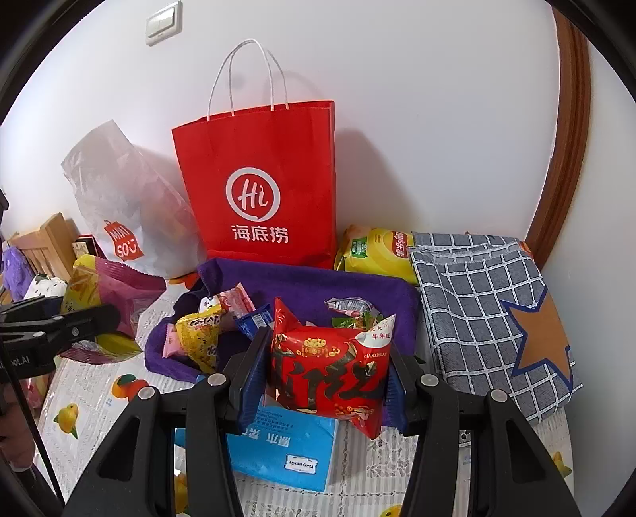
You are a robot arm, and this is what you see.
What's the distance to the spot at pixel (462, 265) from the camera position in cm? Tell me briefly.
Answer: Roughly 35.9 centimetres from the viewpoint.
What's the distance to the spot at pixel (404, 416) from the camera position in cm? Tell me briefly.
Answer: Roughly 6.3 centimetres from the viewpoint.
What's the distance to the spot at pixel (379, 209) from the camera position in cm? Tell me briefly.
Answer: Roughly 44.4 centimetres from the viewpoint.
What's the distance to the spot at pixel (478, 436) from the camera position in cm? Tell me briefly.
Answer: Roughly 5.4 centimetres from the viewpoint.
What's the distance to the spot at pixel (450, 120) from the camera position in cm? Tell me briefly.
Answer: Roughly 31.7 centimetres from the viewpoint.
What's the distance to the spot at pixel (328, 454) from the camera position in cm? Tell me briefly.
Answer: Roughly 16.6 centimetres from the viewpoint.
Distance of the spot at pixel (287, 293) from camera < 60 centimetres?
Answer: yes
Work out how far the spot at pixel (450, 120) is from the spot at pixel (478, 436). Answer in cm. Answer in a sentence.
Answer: It comes to 43.8 centimetres.
